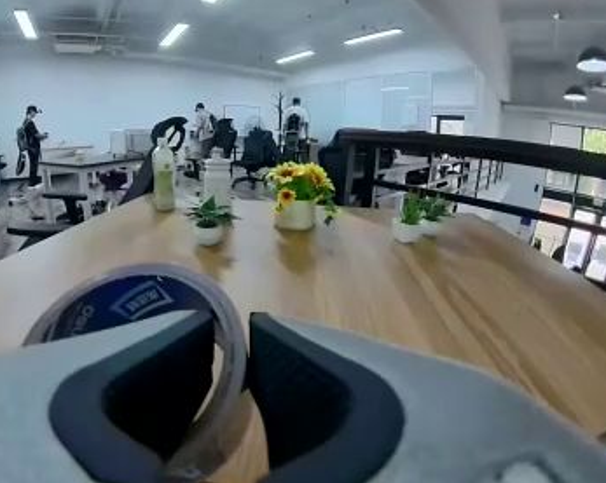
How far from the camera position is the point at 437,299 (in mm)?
436

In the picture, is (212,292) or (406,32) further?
(406,32)

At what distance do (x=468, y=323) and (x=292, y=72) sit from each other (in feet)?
21.342

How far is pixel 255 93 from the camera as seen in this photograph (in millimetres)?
5322

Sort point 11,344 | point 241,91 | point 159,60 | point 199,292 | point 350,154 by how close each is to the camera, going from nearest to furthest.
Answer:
point 199,292 → point 11,344 → point 350,154 → point 159,60 → point 241,91

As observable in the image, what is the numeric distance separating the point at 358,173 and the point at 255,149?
3.069m

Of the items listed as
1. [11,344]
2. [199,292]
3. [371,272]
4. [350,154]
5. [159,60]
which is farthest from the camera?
[159,60]

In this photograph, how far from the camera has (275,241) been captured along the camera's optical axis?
0.595m

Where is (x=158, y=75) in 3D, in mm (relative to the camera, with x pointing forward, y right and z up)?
(4219, -2935, 3444)

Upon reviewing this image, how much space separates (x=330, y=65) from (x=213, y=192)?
5.781m

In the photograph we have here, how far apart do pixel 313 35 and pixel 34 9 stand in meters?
5.553

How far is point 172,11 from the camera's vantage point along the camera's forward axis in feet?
10.466

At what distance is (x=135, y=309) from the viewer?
0.379 ft

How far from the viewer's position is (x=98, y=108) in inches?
145.20

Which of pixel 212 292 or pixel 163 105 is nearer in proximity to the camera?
pixel 212 292

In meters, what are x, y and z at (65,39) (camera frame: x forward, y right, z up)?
(2.697, -4.344, 3.726)

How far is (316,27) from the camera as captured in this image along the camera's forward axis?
174.19 inches

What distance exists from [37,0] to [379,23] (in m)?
6.047

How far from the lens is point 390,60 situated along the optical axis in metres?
4.513

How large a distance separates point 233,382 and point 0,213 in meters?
4.280

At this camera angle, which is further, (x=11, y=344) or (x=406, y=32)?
(x=406, y=32)

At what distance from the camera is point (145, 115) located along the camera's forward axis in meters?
4.309

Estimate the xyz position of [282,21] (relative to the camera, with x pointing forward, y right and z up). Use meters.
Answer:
(4.118, -0.198, 4.300)
